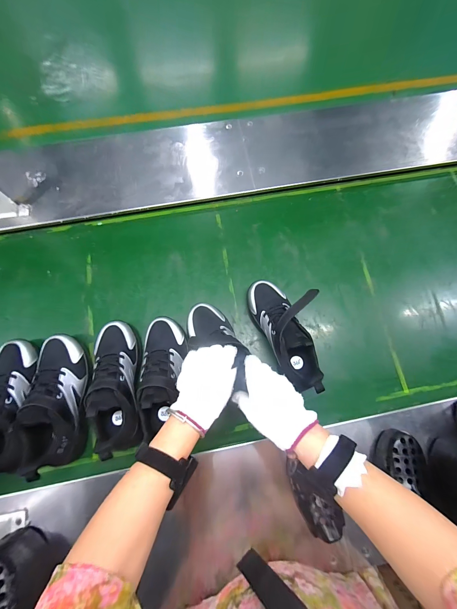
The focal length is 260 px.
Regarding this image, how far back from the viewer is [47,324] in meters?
0.593

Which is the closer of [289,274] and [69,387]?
[69,387]

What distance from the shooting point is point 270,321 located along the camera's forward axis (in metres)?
0.520

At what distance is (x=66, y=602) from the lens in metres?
0.220

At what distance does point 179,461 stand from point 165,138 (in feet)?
2.497

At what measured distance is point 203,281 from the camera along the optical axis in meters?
0.619

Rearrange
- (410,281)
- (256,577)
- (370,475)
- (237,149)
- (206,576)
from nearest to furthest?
(370,475)
(256,577)
(206,576)
(410,281)
(237,149)

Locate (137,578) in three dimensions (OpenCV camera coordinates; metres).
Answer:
(-0.095, 0.286, 0.266)

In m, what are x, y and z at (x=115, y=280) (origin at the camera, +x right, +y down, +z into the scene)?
(-0.273, -0.057, 0.619)

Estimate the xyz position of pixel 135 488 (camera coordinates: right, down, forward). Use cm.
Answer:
(-10.5, 20.9, 29.0)

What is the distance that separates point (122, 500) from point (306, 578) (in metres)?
0.280

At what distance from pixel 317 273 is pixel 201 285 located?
0.292 m

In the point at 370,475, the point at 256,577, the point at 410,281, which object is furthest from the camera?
the point at 410,281

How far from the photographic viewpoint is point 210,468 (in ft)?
1.989

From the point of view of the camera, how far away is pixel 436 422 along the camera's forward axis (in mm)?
540

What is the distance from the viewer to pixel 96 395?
0.434 m

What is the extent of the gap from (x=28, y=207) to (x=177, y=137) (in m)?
0.426

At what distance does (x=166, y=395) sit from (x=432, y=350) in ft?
1.978

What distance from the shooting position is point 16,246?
0.644 meters

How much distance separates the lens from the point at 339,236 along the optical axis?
0.667 meters

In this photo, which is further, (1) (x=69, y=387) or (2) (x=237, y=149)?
(2) (x=237, y=149)

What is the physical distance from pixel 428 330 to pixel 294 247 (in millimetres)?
369

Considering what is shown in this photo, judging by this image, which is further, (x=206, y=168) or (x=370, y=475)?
(x=206, y=168)
